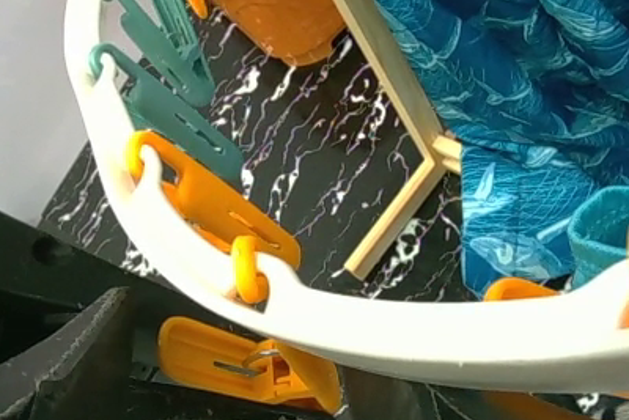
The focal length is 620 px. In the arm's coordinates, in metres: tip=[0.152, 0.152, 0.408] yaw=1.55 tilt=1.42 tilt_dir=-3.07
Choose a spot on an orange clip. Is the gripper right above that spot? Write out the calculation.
Orange clip: at (252, 368)
Spot straight below the gripper: (234, 300)
Offset right in the image ≈ -0.016 m (measured in the arm's xy plane; from this camera angle, the point appears right of the landing spot)
Offset up in the image ≈ -0.006 m
Image right, in the arm's axes = (cos(yaw), sin(yaw)) = (cos(1.55), sin(1.55)) = (0.021, 1.000)
Image up, in the arm's axes = (-sin(yaw), cos(yaw)) = (-1.000, 0.021)
Move = offset right * image right + offset up * image up = -0.016 * (0.021, 1.000) + (-0.006) * (-1.000, 0.021) = (0.006, -0.016) m
Goal = tip + move = (0.152, 0.152) + (0.006, -0.016) = (0.158, 0.136) m
Length of the move = sqrt(0.006^2 + (-0.016)^2) = 0.017 m
Lined up (within 0.02 m)? 0.017 < 0.02, so yes
